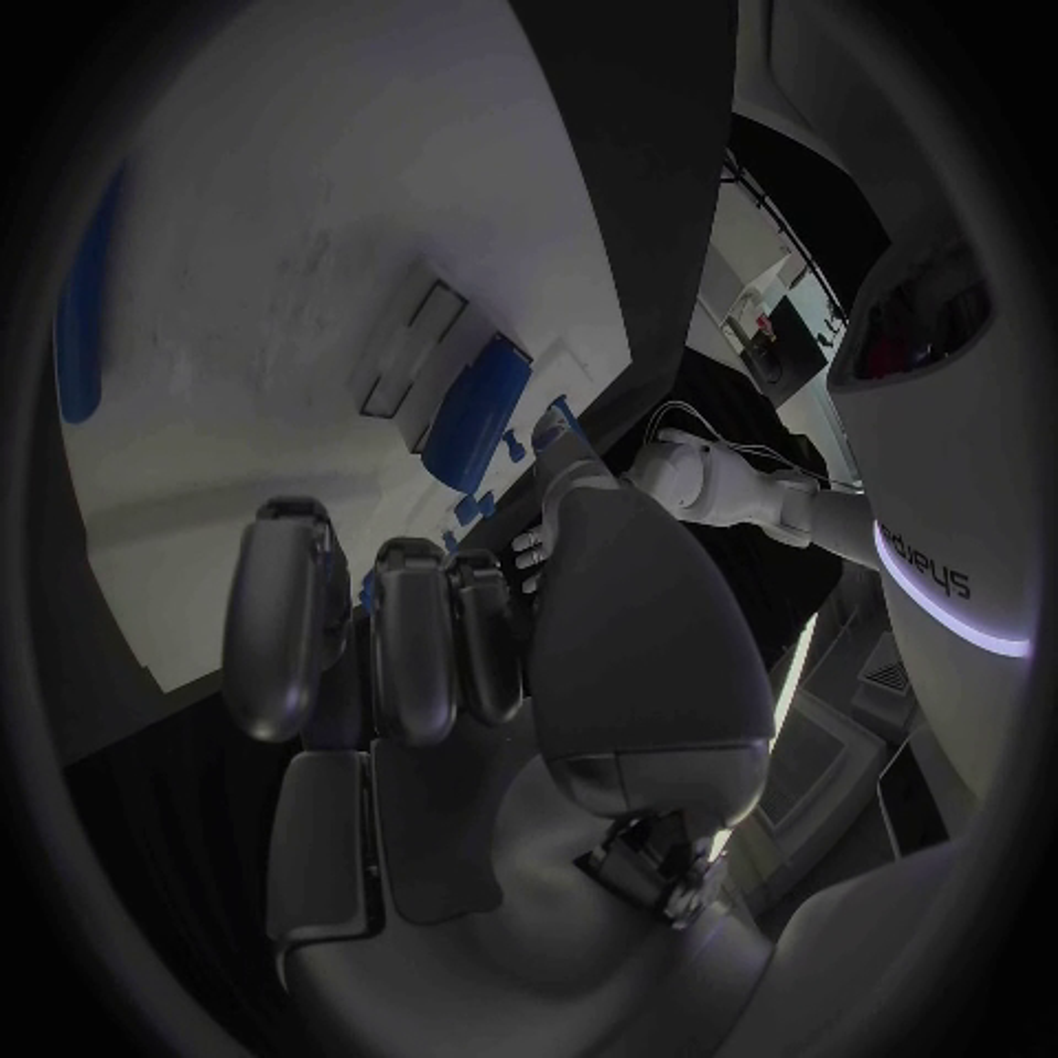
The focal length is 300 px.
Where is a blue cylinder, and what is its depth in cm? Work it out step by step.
Position in the image: (479, 406)
Edges: (447, 398), (504, 425)
Apparent size = √((504 - 447)² + (425 - 398)²) = 63 px
True size ≈ 2.9 cm
Distance = focal length · true size / apparent size = 300 · 2.9 / 63 = 13.8 cm
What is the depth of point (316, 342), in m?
0.085
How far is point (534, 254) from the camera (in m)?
0.118
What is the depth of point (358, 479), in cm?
16.0
